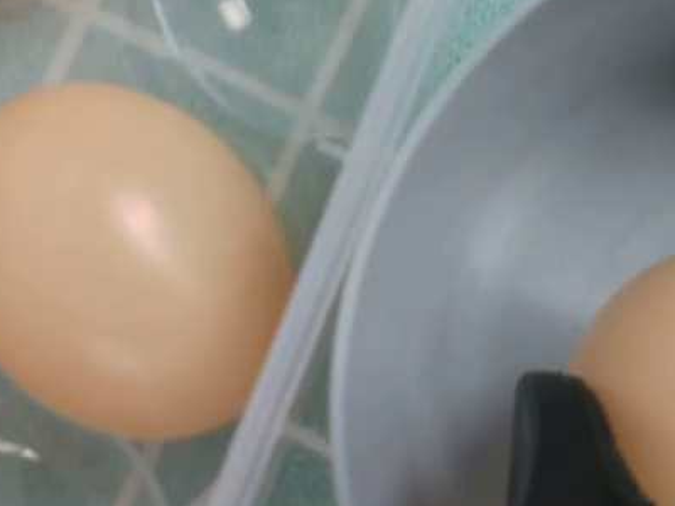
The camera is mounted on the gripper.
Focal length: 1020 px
Is point (503, 110) or is point (264, 19) the farther one from the camera?
Answer: Point (264, 19) is the farther one.
Is point (550, 51) or is point (198, 21) the farther one from the camera?
Answer: Point (198, 21) is the farther one.
Check whether the distance from the camera to point (86, 363) is below 80 mm.
Answer: Nope.
Need depth of point (24, 275) from the camera.
Answer: The depth is 133 mm.
From the camera, how far is point (388, 466)?
Answer: Depth: 132 mm.
